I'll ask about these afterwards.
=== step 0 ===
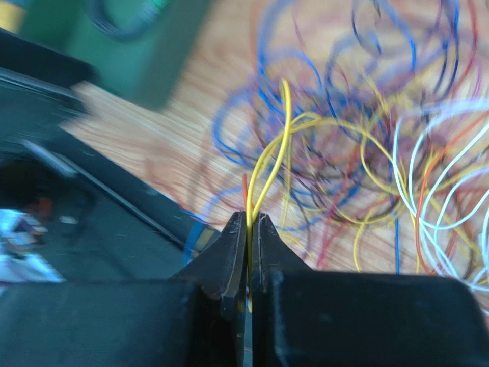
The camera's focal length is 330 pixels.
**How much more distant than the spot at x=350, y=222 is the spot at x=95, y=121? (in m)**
0.131 m

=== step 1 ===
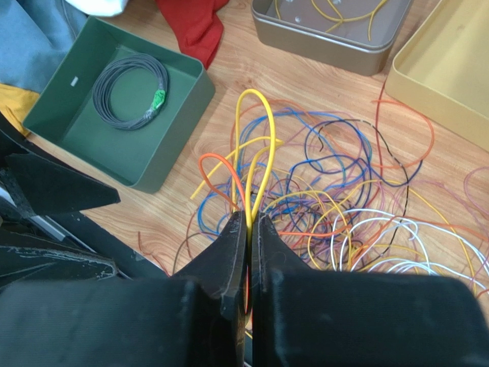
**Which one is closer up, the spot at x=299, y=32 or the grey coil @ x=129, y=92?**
The spot at x=299, y=32

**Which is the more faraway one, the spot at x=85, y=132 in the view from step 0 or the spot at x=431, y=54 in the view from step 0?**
The spot at x=85, y=132 in the view from step 0

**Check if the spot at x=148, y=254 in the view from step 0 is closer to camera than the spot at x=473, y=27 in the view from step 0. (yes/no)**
No

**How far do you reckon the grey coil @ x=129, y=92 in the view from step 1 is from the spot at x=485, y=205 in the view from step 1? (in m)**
0.492 m

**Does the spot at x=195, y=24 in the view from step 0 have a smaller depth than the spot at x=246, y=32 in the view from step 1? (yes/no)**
Yes

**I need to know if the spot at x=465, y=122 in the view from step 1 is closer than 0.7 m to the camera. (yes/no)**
Yes

